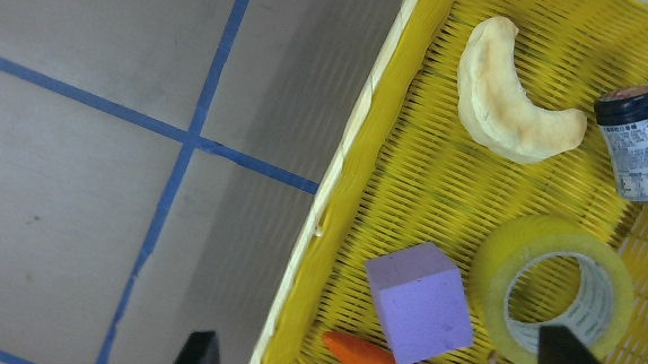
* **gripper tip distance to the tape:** 254 mm.
